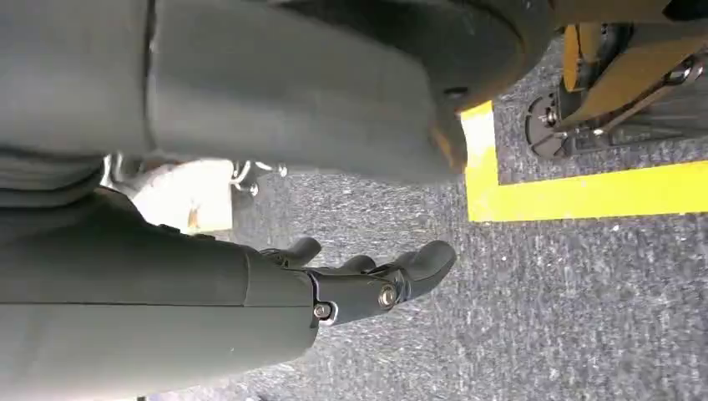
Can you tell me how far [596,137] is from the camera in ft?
1.988

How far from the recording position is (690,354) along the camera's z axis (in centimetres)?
53.5

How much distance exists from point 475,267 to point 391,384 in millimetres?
407

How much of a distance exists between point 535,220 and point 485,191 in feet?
0.383

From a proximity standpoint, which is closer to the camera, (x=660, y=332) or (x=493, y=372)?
(x=660, y=332)

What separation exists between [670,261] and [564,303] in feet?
0.568

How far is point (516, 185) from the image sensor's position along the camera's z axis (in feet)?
2.361

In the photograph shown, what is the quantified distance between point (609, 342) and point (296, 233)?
0.901 m

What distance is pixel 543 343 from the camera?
679 mm

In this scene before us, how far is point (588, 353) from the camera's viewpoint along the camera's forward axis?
0.626 metres

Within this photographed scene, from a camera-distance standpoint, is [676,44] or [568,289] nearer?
[676,44]

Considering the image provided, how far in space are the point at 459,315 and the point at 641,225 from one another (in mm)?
388

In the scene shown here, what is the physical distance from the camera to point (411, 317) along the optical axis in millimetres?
899

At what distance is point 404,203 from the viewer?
916mm

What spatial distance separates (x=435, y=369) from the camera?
0.848 meters

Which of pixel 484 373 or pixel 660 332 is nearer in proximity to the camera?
pixel 660 332

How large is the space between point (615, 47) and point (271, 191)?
1.207 meters

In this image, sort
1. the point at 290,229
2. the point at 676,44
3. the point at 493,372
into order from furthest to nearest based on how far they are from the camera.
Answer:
1. the point at 290,229
2. the point at 493,372
3. the point at 676,44

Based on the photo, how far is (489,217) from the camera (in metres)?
0.758

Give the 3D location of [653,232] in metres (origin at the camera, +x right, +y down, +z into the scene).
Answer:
(0.474, 0.047, 0.566)

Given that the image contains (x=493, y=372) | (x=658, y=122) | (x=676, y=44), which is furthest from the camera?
(x=493, y=372)

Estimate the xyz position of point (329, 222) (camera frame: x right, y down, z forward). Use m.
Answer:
(-0.077, 0.060, 1.122)

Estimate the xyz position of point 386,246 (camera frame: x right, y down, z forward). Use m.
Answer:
(0.085, 0.114, 0.960)
